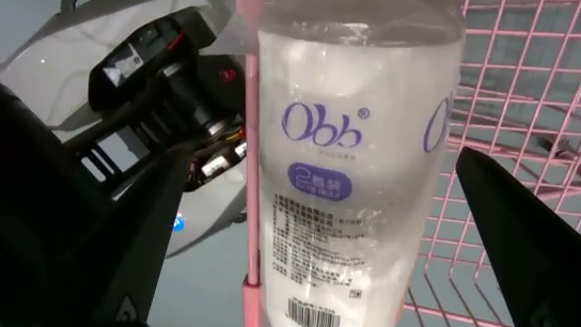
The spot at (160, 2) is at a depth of 49.7 cm.
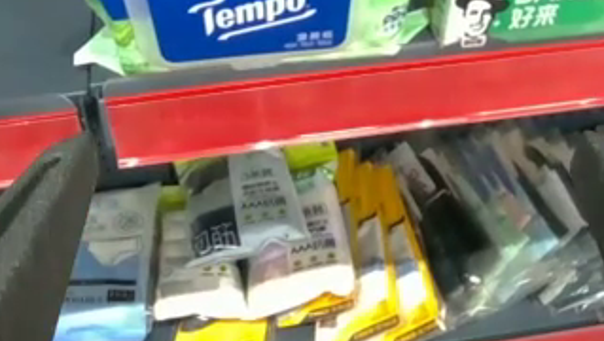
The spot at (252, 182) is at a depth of 67.9 cm.
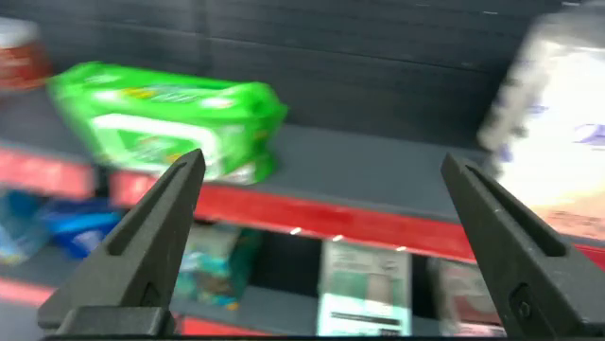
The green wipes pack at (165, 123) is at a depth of 28.9 cm.
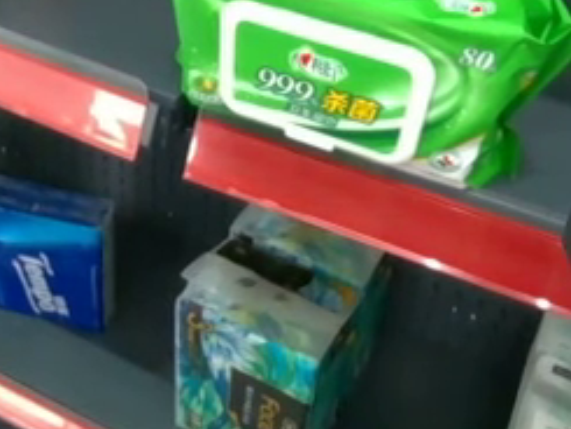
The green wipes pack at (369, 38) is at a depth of 37.6 cm.
